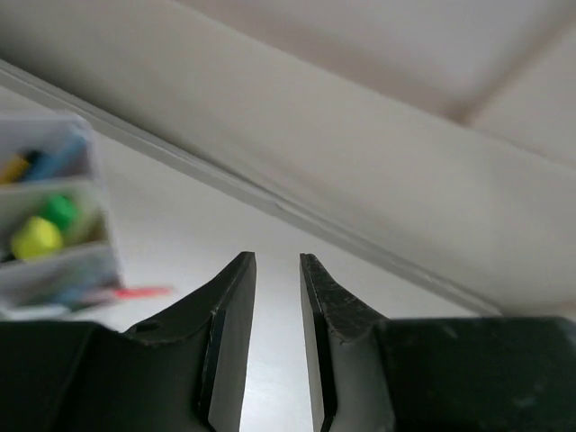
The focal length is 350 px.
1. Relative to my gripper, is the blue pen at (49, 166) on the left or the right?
It's left for the blue pen at (49, 166).
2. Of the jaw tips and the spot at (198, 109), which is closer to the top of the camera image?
The spot at (198, 109) is closer to the top edge than the jaw tips.
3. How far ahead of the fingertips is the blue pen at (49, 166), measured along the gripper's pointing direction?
14.0 centimeters ahead.
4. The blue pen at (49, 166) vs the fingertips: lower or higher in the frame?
In the frame, the blue pen at (49, 166) appears higher than the fingertips.
